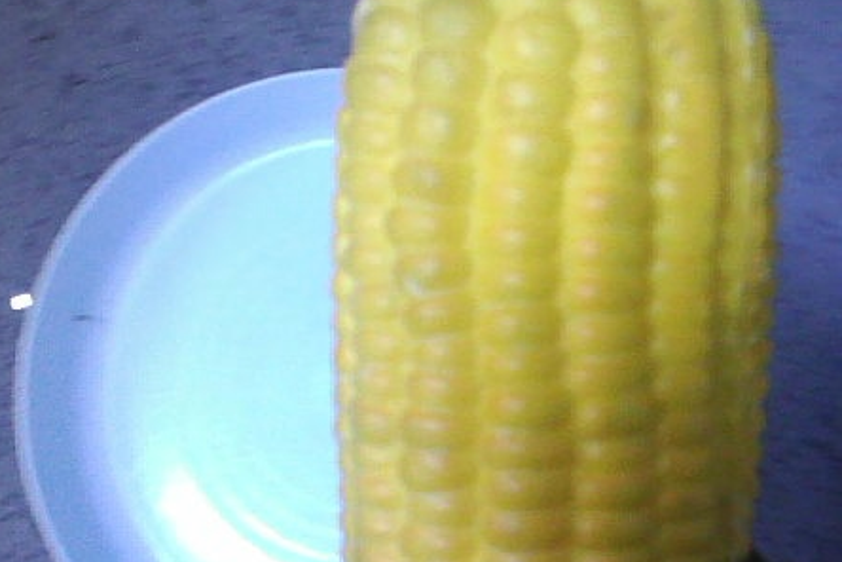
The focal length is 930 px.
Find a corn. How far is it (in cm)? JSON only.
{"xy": [560, 130], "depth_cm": 7.9}
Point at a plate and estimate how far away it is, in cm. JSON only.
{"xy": [175, 380], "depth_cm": 27.9}
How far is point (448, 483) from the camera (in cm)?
8.3
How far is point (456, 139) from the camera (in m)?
0.081
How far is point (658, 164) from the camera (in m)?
0.081
